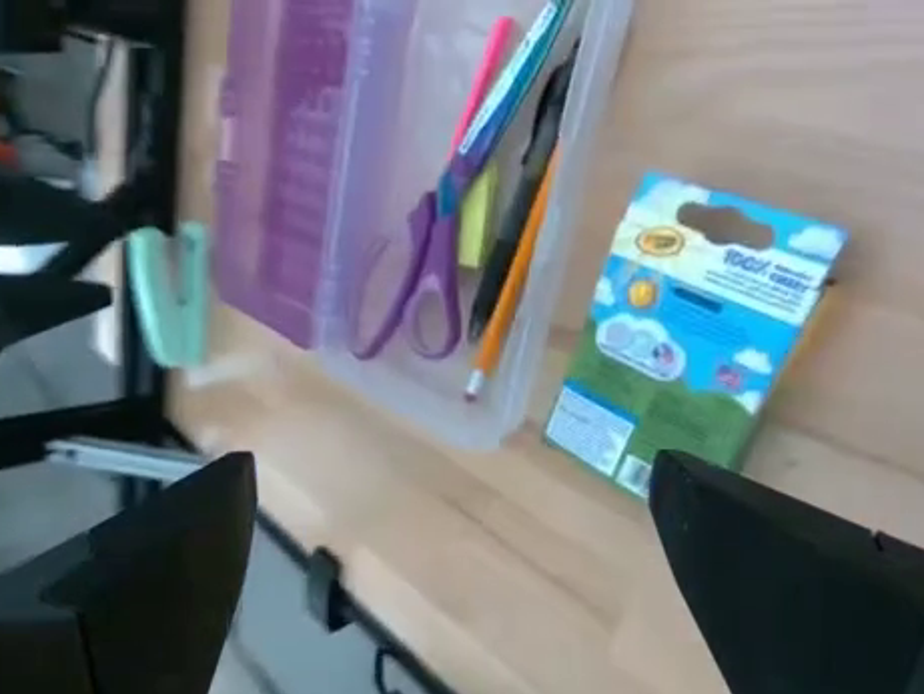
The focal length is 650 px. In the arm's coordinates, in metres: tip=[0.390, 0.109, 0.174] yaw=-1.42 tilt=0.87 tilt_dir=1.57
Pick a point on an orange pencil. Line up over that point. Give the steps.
Orange pencil: at (478, 374)
Going straight down, the gripper lands at: (787, 350)
Error right in the picture ≈ -0.139 m
Error up in the picture ≈ -0.038 m
Picture right, in the arm's axes = (cos(yaw), sin(yaw)) = (cos(-1.42), sin(-1.42)) = (0.150, -0.989)
Picture up, in the arm's axes = (-sin(yaw), cos(yaw)) = (0.989, 0.150)
Move = error right × picture right + error up × picture up = -0.139 × (0.150, -0.989) + (-0.038) × (0.989, 0.150) = (-0.058, 0.132) m
Target = tip + move = (0.390, 0.109) + (-0.058, 0.132) = (0.332, 0.241) m
Length of the move = √((-0.058)² + 0.132²) = 0.144 m
Lined up already (within 0.02 m)? 0.144 ≥ 0.02, so no
